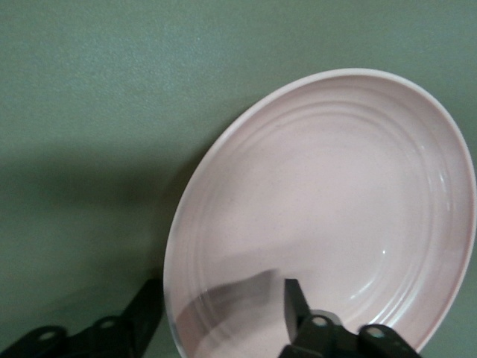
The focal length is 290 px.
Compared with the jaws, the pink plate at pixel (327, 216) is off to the right.
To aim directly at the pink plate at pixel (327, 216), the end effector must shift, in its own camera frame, up.
